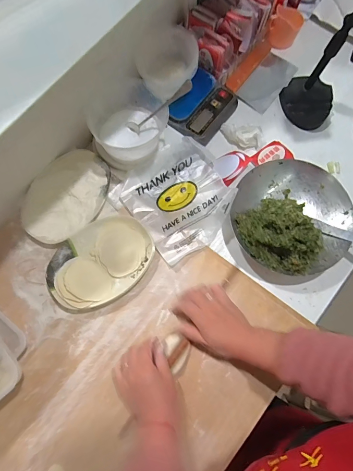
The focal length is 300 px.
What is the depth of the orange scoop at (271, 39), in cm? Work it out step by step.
Edges: (295, 9), (236, 94)
Actual size ≈ 22.9 cm
Apparent size = sqrt((295 - 236)^2 + (94 - 9)^2) = 103 px
Depth = focal length * actual size / apparent size = 300 * 22.9 / 103 = 66.7 cm
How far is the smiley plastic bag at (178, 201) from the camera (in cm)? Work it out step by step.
Edges: (153, 161), (213, 240)
Actual size ≈ 19.5 cm
Apparent size = sqrt((213 - 153)^2 + (240 - 161)^2) = 99 px
Depth = focal length * actual size / apparent size = 300 * 19.5 / 99 = 59.1 cm
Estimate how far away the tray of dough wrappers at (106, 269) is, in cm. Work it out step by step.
Edges: (52, 298), (146, 230)
Actual size ≈ 21.1 cm
Apparent size = sqrt((146 - 52)^2 + (298 - 230)^2) = 116 px
Depth = focal length * actual size / apparent size = 300 * 21.1 / 116 = 54.6 cm
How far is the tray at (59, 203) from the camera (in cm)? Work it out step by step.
Edges: (28, 236), (103, 161)
Actual size ≈ 20.6 cm
Apparent size = sqrt((103 - 28)^2 + (236 - 161)^2) = 106 px
Depth = focal length * actual size / apparent size = 300 * 20.6 / 106 = 58.3 cm
